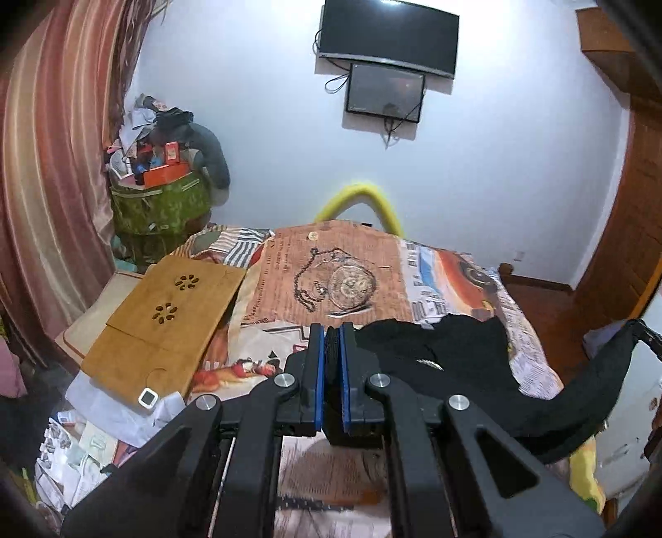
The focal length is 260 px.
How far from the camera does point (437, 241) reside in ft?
5.203

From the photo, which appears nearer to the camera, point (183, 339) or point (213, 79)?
point (183, 339)

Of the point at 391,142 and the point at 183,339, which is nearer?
the point at 183,339

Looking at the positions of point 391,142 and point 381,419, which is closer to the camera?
point 381,419

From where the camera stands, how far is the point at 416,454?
46 millimetres

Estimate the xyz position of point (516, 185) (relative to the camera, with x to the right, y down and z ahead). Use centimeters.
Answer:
(121.1, -53.7, 128.2)

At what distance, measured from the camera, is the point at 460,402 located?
63 millimetres

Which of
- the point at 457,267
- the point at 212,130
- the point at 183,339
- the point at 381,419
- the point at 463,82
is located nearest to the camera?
the point at 381,419

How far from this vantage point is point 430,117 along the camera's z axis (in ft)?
3.820

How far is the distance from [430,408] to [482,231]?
5.808 ft

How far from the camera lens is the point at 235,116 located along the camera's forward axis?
1250mm

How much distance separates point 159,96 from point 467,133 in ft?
6.603

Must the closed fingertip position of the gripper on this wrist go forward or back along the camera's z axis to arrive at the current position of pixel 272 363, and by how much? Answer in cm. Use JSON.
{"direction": "forward", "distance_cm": 33.7}

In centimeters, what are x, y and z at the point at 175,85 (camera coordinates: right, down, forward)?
(-102.9, -119.4, 111.0)

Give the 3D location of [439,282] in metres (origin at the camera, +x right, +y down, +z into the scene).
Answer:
(0.324, 0.045, 0.723)

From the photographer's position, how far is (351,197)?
1.480 meters

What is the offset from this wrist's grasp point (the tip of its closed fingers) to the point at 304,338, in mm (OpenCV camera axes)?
(-63, 129, 434)

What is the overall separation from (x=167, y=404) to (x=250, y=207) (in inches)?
55.20

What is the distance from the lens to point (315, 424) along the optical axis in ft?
0.211

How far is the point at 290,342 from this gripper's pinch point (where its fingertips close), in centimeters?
44.1

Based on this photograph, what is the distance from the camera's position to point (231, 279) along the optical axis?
724mm

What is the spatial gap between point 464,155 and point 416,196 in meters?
0.406

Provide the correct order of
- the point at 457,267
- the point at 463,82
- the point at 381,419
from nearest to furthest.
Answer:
the point at 381,419 → the point at 457,267 → the point at 463,82

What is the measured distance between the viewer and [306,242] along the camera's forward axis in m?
0.767

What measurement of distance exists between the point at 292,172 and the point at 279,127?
286 millimetres

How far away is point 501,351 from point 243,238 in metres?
0.936

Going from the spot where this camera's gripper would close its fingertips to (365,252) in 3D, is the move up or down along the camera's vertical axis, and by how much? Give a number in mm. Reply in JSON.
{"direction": "up", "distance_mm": 79}
